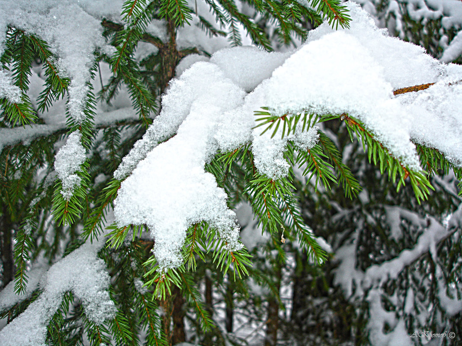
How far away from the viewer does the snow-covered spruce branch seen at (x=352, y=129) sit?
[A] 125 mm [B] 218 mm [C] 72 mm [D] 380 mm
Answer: [D]
